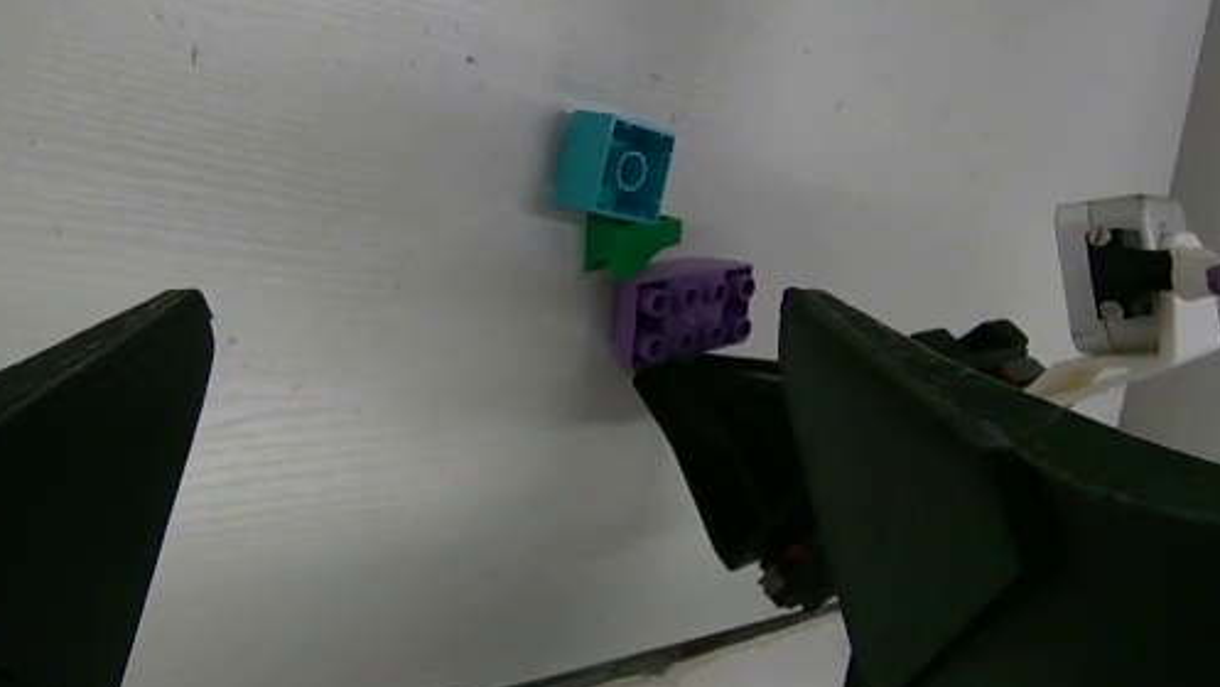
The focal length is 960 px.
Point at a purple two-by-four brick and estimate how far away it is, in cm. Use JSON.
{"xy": [683, 307], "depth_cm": 34.1}
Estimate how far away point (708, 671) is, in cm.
42.0
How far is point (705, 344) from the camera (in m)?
0.352
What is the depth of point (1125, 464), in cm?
7.7
